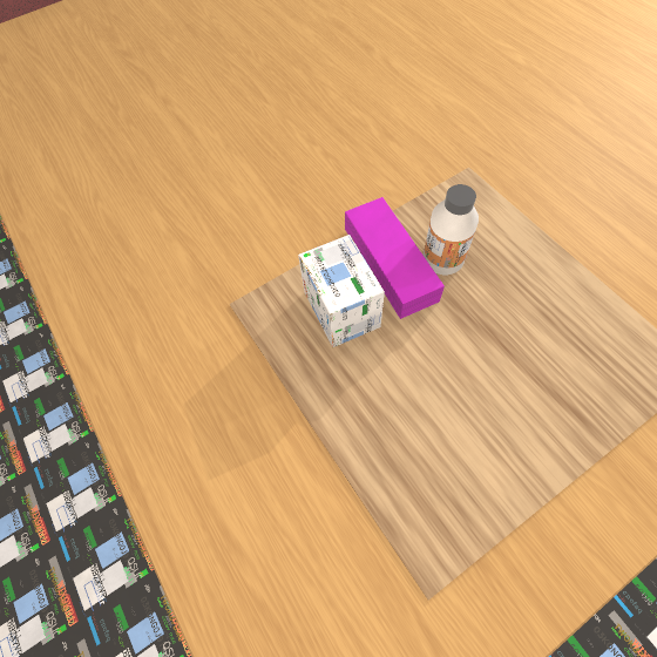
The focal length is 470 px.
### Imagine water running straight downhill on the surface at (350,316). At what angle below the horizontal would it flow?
90 degrees

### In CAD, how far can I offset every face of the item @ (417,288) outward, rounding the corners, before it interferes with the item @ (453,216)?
1.2cm

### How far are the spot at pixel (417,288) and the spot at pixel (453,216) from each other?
8.4cm

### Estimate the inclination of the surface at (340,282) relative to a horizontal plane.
0 degrees

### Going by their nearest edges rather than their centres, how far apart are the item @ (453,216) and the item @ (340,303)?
8.8cm

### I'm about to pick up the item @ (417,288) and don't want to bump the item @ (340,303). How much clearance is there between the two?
2.4cm

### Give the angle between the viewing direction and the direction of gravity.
28 degrees

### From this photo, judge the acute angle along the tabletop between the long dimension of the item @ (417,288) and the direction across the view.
65 degrees

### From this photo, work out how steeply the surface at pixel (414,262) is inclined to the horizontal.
0 degrees

